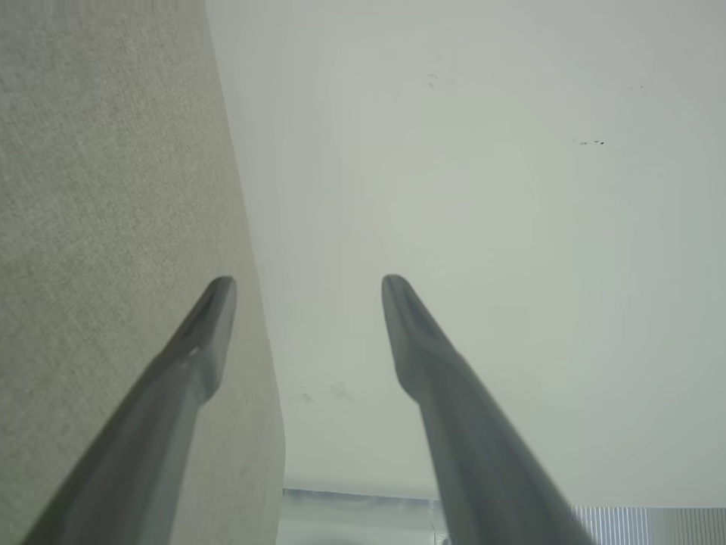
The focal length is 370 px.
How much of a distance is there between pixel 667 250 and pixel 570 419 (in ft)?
1.655

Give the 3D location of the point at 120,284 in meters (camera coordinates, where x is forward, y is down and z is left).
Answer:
(0.177, 0.006, 0.124)

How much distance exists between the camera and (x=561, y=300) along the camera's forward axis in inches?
30.63

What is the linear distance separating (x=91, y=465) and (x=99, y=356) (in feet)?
0.457

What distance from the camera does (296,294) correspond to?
76.7 cm

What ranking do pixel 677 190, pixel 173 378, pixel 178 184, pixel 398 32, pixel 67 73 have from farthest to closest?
pixel 677 190 > pixel 398 32 > pixel 178 184 > pixel 67 73 > pixel 173 378

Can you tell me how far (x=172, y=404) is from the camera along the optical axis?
66mm

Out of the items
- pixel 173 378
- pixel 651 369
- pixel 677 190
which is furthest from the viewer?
pixel 651 369

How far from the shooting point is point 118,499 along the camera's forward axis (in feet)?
0.166

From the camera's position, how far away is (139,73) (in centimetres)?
18.9

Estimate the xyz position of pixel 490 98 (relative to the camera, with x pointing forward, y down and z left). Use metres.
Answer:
(0.557, -0.259, -0.187)

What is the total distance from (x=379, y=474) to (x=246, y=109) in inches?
43.66

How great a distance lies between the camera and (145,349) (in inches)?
7.89

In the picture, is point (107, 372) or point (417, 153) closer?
point (107, 372)

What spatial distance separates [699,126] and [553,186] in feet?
0.715

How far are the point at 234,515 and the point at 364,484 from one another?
95.0 centimetres

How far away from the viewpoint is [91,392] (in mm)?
160

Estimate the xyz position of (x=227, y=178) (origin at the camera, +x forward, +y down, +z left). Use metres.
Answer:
(0.331, -0.088, 0.127)

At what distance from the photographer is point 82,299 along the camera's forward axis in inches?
5.97

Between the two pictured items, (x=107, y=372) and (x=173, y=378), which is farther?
(x=107, y=372)

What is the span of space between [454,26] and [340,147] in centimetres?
22.6

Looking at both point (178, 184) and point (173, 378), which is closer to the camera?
point (173, 378)

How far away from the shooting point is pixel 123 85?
174 millimetres
